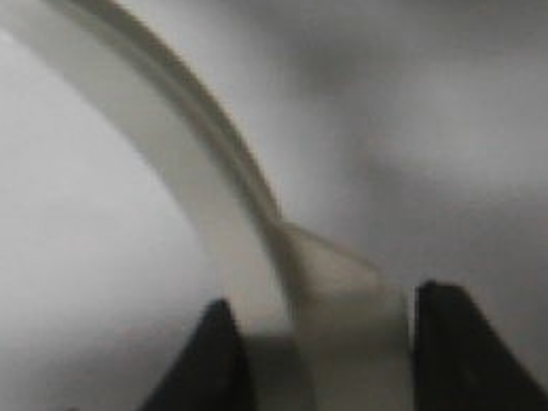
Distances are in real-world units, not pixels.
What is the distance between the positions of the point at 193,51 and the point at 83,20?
0.194 feet

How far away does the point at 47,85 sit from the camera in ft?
0.523

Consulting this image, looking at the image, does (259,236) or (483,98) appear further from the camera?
(483,98)

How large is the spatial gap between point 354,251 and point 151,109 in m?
0.070

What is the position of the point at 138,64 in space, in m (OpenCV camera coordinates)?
(-0.013, -0.014, 0.101)

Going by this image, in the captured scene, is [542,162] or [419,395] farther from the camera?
[542,162]

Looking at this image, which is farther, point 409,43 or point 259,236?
point 409,43

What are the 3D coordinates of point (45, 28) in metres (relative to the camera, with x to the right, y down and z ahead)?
(-0.022, -0.017, 0.100)

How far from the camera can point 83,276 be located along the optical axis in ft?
0.541

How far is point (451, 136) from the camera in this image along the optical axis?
16.2 cm

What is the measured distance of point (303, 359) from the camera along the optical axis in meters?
0.109

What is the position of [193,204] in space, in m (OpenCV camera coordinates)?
(-0.008, 0.000, 0.103)

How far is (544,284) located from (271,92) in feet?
0.174

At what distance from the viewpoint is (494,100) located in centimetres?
16.1

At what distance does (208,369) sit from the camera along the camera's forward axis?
0.098m

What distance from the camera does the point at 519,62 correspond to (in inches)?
6.29

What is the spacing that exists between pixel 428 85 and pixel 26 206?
0.212 feet

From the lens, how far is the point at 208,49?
0.158 metres

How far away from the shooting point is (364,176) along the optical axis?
16.2 centimetres
